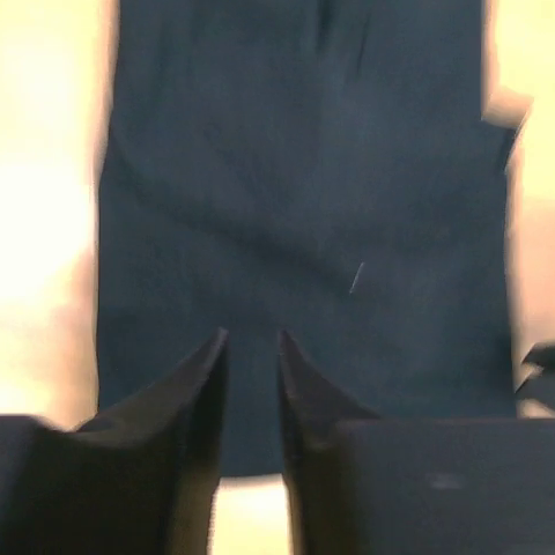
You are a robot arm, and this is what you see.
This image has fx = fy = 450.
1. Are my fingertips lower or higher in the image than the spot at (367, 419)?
Higher.
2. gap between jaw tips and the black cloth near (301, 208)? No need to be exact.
0.10 m.
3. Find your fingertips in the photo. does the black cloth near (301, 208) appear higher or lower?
Higher.
